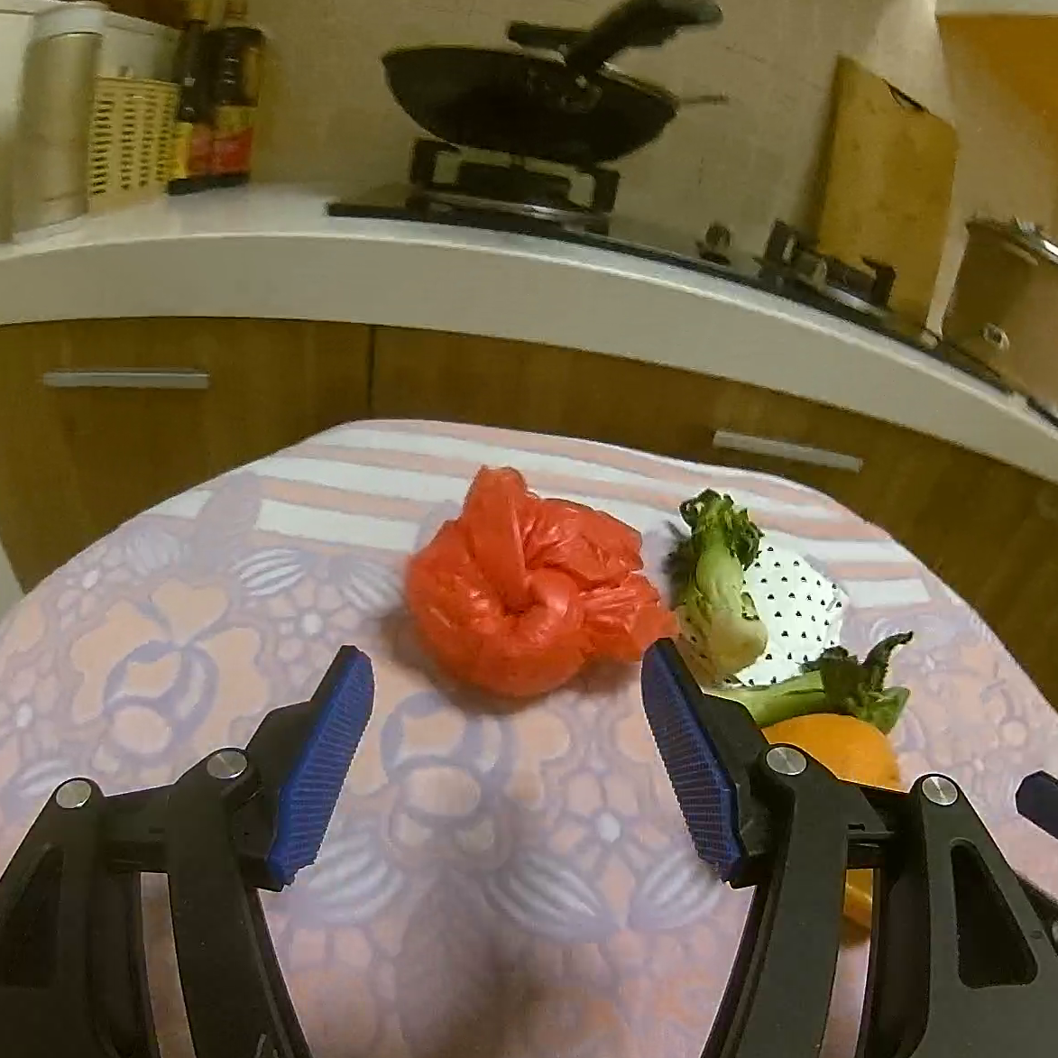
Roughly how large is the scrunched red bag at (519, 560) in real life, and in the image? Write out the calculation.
Real span ≈ 7.7 cm
Opposite edges: (482, 468), (568, 679)
Span in pixels = √((568 - 482)² + (679 - 468)²) = 228 px
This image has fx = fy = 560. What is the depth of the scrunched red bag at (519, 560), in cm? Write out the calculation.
Distance = focal length · real span / span in pixels = 560 · 7.7 / 228 = 18.9 cm
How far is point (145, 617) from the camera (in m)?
0.17
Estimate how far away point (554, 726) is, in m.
0.18
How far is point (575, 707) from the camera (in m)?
0.19
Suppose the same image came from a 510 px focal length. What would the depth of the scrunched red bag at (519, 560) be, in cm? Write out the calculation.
Distance = focal length · real span / span in pixels = 510 · 7.7 / 228 = 17.2 cm
